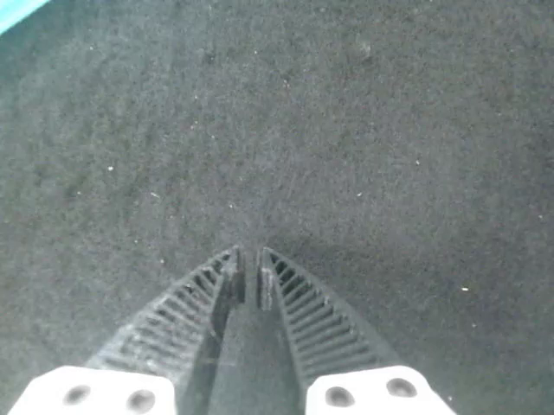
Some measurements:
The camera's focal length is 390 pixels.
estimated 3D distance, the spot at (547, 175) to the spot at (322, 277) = 0.086 meters
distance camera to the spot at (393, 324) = 0.135 meters
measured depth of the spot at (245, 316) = 0.137 meters
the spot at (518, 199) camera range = 0.136 meters
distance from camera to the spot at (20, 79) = 0.146 meters
